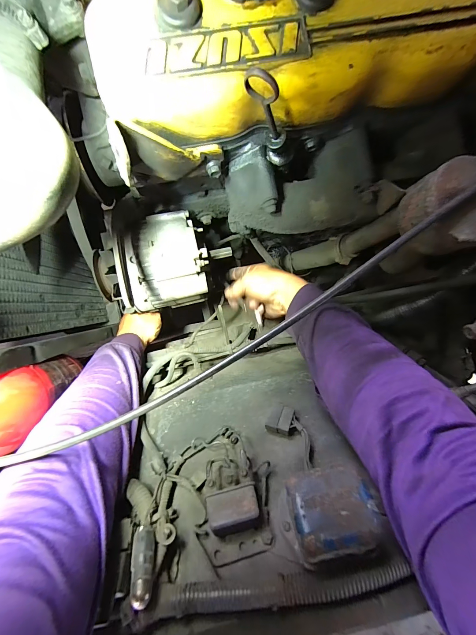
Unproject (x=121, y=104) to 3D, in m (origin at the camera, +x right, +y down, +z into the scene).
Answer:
(-0.101, -0.185, 0.238)

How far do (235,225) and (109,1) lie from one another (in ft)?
0.75

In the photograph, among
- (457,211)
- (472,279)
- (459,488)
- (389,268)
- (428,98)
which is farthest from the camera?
(389,268)

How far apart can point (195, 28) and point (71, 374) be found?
1.266ft

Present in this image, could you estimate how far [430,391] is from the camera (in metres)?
0.23

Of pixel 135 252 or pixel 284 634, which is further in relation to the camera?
pixel 135 252

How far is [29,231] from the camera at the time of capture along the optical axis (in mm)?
180

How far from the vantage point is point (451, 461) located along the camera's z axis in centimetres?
19.8

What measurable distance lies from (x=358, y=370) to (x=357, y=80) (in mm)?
276

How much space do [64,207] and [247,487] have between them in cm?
28.6

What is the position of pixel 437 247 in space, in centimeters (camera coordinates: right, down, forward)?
(19.8, -6.9, 27.2)

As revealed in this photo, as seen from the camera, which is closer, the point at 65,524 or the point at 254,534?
the point at 65,524

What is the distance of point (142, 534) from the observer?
0.24m

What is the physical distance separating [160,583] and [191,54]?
445mm

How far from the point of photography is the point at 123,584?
8.78 inches

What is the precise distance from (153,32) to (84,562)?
40.5cm

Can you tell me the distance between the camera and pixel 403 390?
0.785 feet

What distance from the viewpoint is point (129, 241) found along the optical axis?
367mm

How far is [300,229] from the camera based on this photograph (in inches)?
14.17

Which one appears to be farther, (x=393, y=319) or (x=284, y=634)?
(x=393, y=319)

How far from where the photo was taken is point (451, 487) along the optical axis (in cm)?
18.3

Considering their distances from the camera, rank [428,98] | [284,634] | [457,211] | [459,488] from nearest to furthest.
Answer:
1. [459,488]
2. [284,634]
3. [457,211]
4. [428,98]

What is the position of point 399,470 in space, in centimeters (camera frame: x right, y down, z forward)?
(12.9, 12.2, 22.0)
